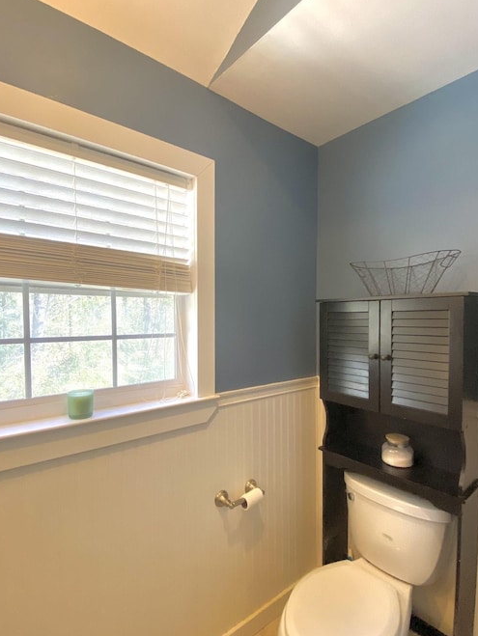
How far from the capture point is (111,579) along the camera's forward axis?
1.05 meters

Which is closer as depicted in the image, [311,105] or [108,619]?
[108,619]

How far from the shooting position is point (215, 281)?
1329 mm

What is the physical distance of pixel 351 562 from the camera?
1.34 metres

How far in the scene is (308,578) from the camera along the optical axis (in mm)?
1228

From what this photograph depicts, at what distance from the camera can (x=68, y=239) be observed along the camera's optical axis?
103cm

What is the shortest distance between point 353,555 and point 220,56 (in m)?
2.24

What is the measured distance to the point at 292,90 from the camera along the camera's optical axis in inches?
52.5

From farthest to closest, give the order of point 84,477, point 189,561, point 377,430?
1. point 377,430
2. point 189,561
3. point 84,477

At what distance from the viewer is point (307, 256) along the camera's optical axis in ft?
5.60

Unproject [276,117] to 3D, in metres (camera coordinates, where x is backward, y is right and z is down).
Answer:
(-1.50, 0.17, -0.90)

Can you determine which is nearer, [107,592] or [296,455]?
[107,592]

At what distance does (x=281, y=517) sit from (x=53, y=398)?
1.18m

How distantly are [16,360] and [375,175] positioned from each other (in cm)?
162

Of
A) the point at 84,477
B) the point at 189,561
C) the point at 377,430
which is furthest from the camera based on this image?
the point at 377,430

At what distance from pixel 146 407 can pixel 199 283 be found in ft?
1.65

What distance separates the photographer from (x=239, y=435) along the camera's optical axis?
4.58ft

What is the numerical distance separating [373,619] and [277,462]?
0.63 meters

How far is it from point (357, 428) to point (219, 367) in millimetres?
746

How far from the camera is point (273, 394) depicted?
1.53m

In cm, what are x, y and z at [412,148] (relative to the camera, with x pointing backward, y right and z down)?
(-142, 73, -72)

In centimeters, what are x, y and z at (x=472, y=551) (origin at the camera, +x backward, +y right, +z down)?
(-116, 85, 85)
